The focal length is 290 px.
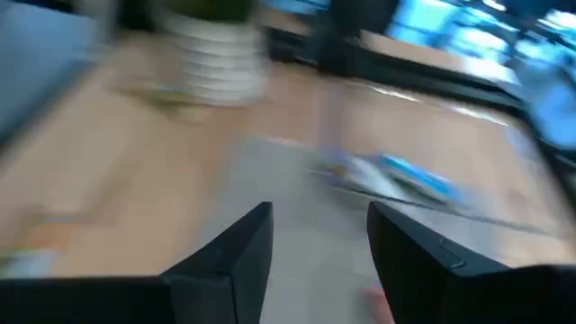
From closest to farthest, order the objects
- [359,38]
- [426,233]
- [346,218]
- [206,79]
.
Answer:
[426,233]
[346,218]
[206,79]
[359,38]

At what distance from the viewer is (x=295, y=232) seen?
31.2 cm

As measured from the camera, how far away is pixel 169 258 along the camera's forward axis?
272 millimetres

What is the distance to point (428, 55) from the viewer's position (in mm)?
564

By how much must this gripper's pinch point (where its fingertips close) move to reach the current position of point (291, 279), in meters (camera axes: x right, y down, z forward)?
(-0.013, 0.093, 0.173)

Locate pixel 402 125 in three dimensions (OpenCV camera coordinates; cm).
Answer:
(16.8, -5.9, 44.9)

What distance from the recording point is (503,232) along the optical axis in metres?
0.36

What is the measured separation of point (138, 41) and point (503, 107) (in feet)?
2.06

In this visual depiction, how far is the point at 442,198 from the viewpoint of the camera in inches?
14.80

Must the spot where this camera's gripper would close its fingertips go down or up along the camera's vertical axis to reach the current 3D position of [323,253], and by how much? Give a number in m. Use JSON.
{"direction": "down", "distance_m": 0.074}

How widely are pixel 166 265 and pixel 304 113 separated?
263 millimetres

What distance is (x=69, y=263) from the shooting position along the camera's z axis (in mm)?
254

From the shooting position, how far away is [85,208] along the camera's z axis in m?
0.28

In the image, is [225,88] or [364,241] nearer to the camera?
[364,241]

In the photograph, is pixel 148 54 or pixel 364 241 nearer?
pixel 364 241

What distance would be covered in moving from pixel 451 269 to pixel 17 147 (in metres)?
0.41

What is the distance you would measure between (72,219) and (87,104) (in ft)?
0.52

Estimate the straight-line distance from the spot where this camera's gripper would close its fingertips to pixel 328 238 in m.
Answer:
0.22

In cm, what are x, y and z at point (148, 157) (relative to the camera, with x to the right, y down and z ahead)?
(-16.6, -0.8, 33.2)

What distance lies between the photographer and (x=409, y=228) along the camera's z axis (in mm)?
81

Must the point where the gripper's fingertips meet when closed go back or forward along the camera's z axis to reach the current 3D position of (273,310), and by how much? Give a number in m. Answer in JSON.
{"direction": "forward", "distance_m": 0.154}

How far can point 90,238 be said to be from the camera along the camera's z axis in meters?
0.27

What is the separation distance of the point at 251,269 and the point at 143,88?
1.289 feet

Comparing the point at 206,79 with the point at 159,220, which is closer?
the point at 159,220

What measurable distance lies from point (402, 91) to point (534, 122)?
0.23m

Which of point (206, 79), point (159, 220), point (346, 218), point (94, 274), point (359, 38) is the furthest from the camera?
point (359, 38)

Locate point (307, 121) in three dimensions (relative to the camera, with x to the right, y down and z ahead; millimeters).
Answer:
(20, -60, 416)
